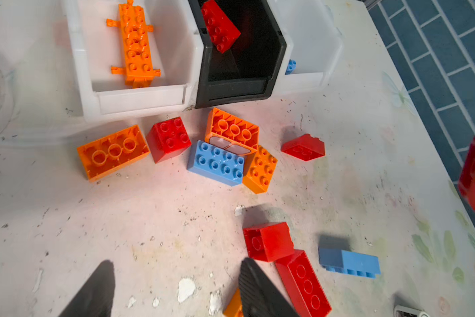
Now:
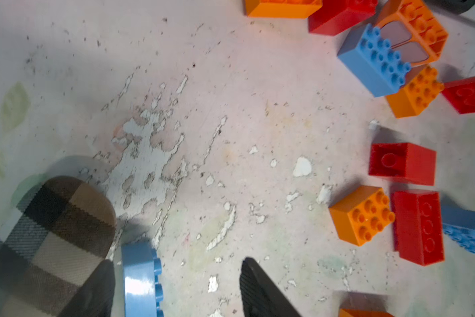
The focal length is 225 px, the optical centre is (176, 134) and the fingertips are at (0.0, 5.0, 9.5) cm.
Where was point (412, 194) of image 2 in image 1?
[284, 264]
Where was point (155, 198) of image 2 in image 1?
out of view
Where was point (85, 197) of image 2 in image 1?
out of view
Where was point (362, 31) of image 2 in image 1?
[195, 148]
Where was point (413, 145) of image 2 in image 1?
[265, 228]
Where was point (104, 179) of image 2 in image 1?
out of view
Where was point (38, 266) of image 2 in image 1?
out of view
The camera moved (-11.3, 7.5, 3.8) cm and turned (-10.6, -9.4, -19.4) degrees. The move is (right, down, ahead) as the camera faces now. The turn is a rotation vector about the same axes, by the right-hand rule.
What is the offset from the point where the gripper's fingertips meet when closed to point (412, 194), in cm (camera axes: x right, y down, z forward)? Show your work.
In image 1: (284, 264)
Lens distortion: small
With the camera's turn undone = (284, 264) rotated by (10.6, 9.4, 19.4) degrees = (276, 254)
Shift in x = 276 - 412 = -136 px
Pixels from centre = 276 - 176 = 100 px
Depth = (focal length * move right - pixels from centre * move ahead) / shift = (225 * (-11.3) - 100 * 3.8) / (-136) = (-2542.5 - 380) / (-136) = -2922.5 / (-136) = 21.5 cm
Right of the camera ≈ 22.7 cm
Down from the camera ≈ 5.3 cm
Offset = (right, down, depth) - fingertips = (22.7, 5.3, 21.5) - (0.0, 5.0, 9.5) = (22.7, 0.3, 12.0) cm
If I closed now, would that point be between the fingertips? no
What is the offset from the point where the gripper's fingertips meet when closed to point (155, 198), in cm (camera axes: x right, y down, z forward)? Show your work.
In image 1: out of view, so can't triangulate
Depth by eye ≈ 17.1 cm
Right of the camera ≈ -1.6 cm
Down from the camera ≈ 4.5 cm
Offset = (right, down, depth) - fingertips = (-1.6, 4.5, 17.1) - (0.0, 5.0, 9.5) = (-1.6, -0.5, 7.6) cm
If I closed now, would that point be between the fingertips? no
